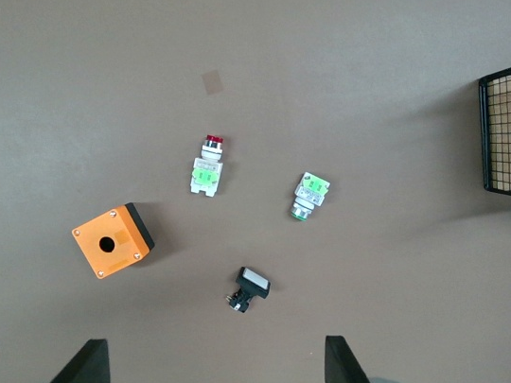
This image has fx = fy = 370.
### How far laterally do the gripper fingers have to travel to be aligned with the orange box at column 114, row 240? Round it.
Measured left/right from the fingertips, the orange box at column 114, row 240 sits 16cm left.

### How far should the end effector advance along its axis to be level with the orange box at column 114, row 240? Round it.
The approach-axis offset between the TCP and the orange box at column 114, row 240 is 32cm.

